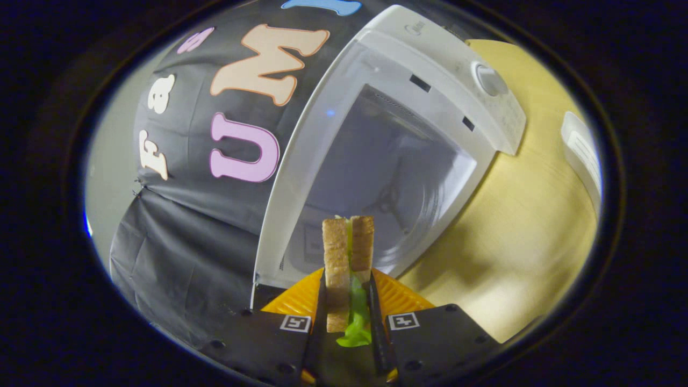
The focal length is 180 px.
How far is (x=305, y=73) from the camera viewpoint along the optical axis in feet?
1.233

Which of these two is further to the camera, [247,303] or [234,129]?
[247,303]

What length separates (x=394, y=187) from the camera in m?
0.308

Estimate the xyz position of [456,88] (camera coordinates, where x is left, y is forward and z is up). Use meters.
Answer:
(-0.107, 0.105, 0.119)

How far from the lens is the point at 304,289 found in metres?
0.096

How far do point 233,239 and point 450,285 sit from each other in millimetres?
798

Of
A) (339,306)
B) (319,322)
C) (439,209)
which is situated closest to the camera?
(319,322)

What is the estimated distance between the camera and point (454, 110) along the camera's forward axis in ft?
0.427

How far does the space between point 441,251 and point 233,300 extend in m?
1.053

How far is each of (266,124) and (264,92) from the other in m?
0.128

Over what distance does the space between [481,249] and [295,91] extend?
2.007ft

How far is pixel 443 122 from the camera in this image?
5.51 inches

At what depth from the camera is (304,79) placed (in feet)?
1.279

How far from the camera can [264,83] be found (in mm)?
370

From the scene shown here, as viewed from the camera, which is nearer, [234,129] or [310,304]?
[310,304]

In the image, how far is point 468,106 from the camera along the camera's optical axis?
0.392 ft

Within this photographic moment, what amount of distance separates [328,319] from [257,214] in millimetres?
683

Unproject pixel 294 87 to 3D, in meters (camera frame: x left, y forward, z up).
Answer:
(0.150, 0.404, 0.379)

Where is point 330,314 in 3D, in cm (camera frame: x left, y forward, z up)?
(1.0, 9.4, -9.2)

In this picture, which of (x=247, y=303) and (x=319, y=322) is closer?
(x=319, y=322)

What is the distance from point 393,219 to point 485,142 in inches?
8.29

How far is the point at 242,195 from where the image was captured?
2.039 feet

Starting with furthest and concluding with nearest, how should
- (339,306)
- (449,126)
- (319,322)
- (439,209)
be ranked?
(439,209)
(449,126)
(339,306)
(319,322)
